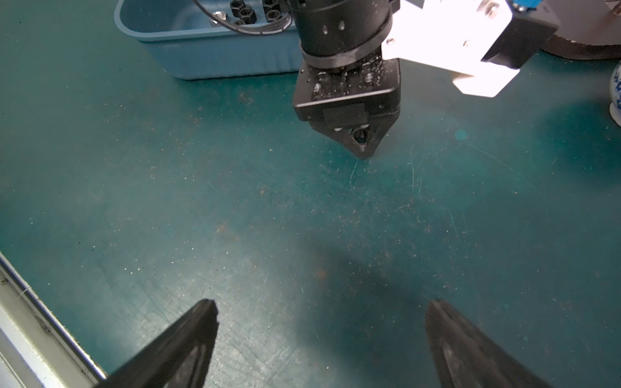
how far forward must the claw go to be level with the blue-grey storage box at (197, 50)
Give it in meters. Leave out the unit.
0.215
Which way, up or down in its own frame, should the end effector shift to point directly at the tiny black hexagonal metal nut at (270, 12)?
up
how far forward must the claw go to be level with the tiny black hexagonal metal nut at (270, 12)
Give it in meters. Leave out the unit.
0.314
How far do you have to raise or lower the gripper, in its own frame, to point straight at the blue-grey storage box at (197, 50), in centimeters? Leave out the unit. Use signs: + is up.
10.9
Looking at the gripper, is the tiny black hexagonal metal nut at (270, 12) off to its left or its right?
left
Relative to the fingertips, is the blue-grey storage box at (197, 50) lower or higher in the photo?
higher
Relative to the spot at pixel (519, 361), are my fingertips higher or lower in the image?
higher
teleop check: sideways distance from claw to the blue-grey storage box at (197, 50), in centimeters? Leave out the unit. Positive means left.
13.3
